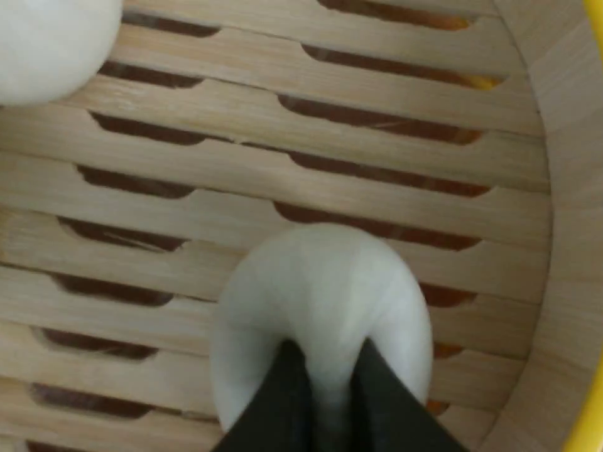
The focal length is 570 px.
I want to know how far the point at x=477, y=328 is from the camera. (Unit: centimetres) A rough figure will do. about 14 centimetres
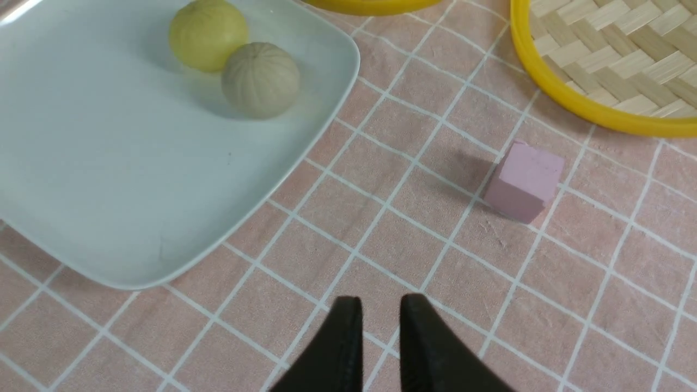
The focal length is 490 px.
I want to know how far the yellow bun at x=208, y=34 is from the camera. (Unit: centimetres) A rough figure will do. about 33 centimetres
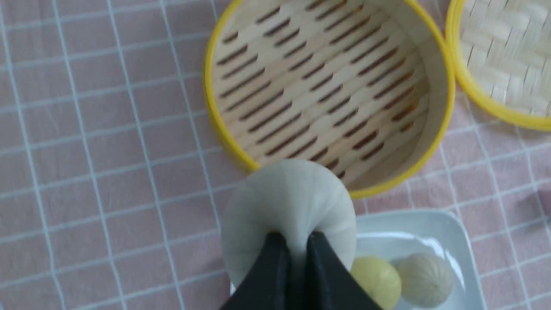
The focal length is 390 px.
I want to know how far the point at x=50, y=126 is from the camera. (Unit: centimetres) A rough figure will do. about 34 centimetres
